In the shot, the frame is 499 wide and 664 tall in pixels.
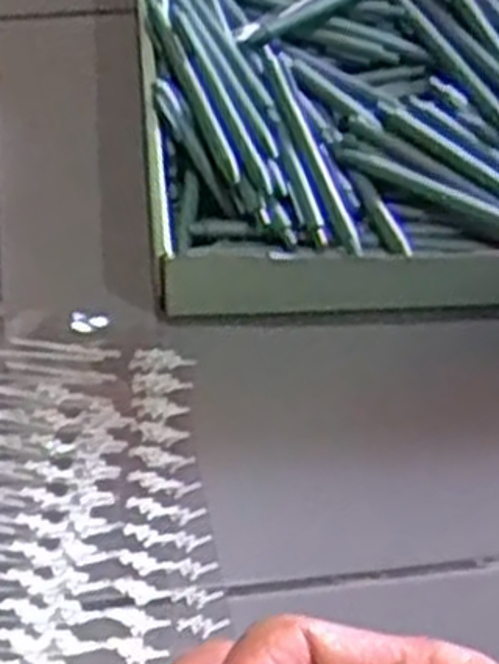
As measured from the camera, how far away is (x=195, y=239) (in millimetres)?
608

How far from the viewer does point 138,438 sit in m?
0.576

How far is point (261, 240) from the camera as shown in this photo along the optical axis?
0.600 m

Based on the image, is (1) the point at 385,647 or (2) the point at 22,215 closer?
(1) the point at 385,647

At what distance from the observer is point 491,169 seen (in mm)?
630

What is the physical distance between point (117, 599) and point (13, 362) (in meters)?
0.140

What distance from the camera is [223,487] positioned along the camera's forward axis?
1.876 ft

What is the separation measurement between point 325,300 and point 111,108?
0.626 feet

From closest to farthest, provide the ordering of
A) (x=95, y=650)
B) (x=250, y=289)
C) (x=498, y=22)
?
1. (x=95, y=650)
2. (x=250, y=289)
3. (x=498, y=22)

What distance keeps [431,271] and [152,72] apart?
18.8 centimetres

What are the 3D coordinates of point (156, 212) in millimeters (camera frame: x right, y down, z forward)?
(-48, -62, 603)

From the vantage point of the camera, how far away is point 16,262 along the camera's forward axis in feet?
2.082

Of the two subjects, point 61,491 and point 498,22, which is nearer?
point 61,491

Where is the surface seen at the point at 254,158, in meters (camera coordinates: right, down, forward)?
(0.003, -0.090, 0.607)

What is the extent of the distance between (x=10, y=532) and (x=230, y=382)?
134mm

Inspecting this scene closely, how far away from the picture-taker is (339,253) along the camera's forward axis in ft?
1.973

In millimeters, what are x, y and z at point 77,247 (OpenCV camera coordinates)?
(-96, -47, 644)

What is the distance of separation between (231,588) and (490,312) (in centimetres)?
20.3

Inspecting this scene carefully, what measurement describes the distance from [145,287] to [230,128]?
95 millimetres

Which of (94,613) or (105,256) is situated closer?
(94,613)

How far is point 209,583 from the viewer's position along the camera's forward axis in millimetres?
535

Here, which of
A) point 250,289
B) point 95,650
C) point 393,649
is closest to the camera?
point 393,649

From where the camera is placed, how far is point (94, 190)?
0.665 meters
